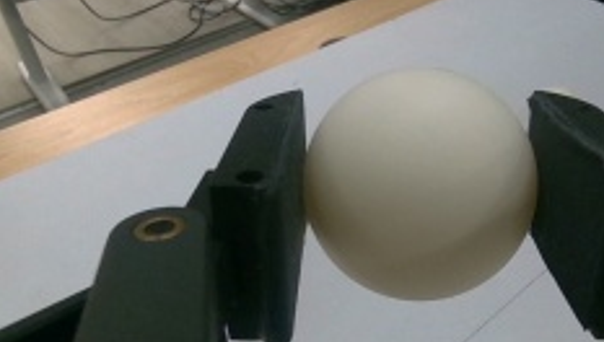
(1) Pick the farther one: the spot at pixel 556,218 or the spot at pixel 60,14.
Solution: spot at pixel 60,14
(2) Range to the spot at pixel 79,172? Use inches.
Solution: 16.4
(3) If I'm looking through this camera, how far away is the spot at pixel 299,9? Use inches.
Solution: 86.1
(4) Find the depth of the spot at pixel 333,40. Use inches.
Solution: 23.2
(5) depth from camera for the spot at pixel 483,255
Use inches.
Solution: 3.9
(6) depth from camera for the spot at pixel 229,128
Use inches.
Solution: 17.4
